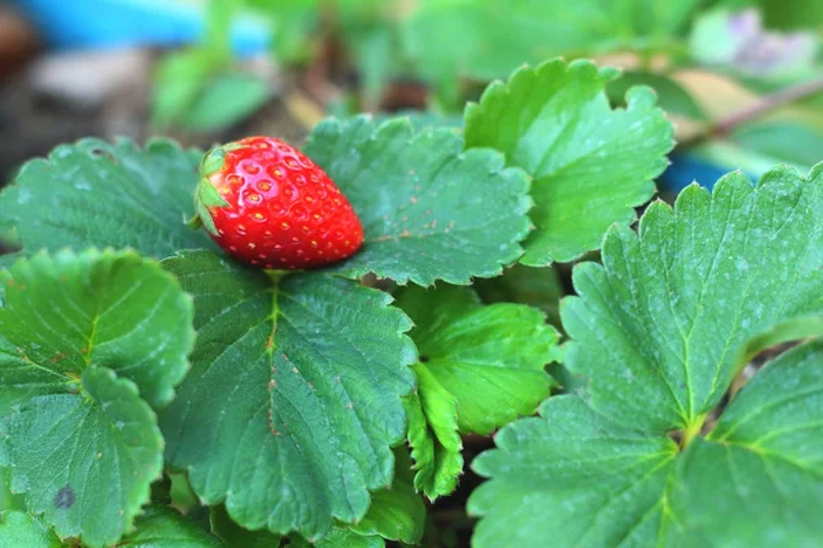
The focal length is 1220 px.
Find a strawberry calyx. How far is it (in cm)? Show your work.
Pixel: (209, 189)
Edges: (200, 226), (217, 147)
Apparent span = sqrt((217 - 200)**2 + (226 - 147)**2) = 81 px
Physical span ~ 1.5 cm
Distance = focal length * physical span / apparent span = 1220 * 1.5 / 81 = 22.6 cm
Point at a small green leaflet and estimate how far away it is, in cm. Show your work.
Pixel: (287, 393)
Edges: (268, 276), (312, 539)
Apparent span = sqrt((312 - 268)**2 + (539 - 276)**2) = 267 px
Physical span ~ 4.7 cm
Distance = focal length * physical span / apparent span = 1220 * 4.7 / 267 = 21.5 cm
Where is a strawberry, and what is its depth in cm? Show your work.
Pixel: (275, 207)
Edges: (200, 170), (358, 248)
Apparent span = sqrt((358 - 200)**2 + (248 - 170)**2) = 176 px
Physical span ~ 3.3 cm
Distance = focal length * physical span / apparent span = 1220 * 3.3 / 176 = 22.9 cm
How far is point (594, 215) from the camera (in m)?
0.236
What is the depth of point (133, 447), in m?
0.201
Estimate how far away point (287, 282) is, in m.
0.239
